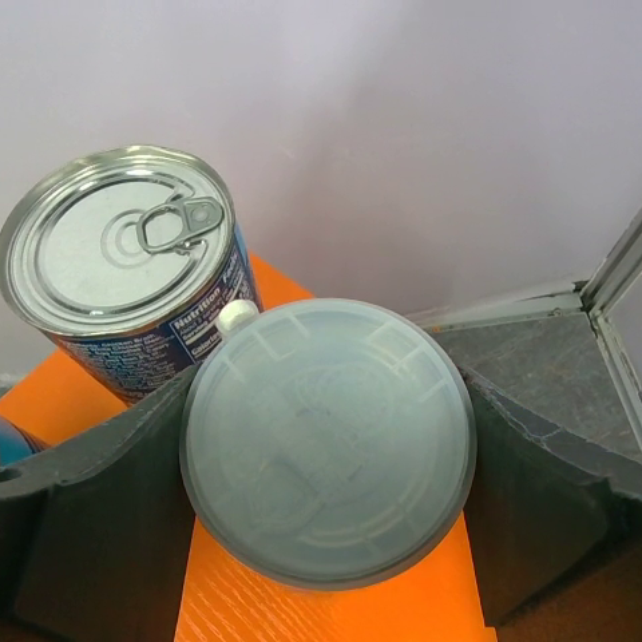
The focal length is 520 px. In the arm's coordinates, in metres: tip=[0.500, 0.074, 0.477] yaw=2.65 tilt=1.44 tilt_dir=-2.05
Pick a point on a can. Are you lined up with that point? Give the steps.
Can: at (123, 260)
Going straight down, the gripper lands at: (329, 381)
Gap right in the image ≈ -0.072 m
Gap up in the image ≈ 0.050 m
Image right, in the arm's axes = (cos(yaw), sin(yaw)) = (cos(2.65), sin(2.65)) = (-0.882, 0.472)
Image up, in the arm's axes = (-sin(yaw), cos(yaw)) = (-0.472, -0.882)
Move = gap right * image right + gap up * image up = -0.072 * (-0.882, 0.472) + 0.050 * (-0.472, -0.882) = (0.040, -0.078) m
New position = tip + move = (0.500, 0.074) + (0.040, -0.078) = (0.540, -0.004) m
Distance to move = sqrt(0.040^2 + (-0.078)^2) = 0.088 m
Lined up (within 0.02 m)? 0.088 >= 0.02, so no
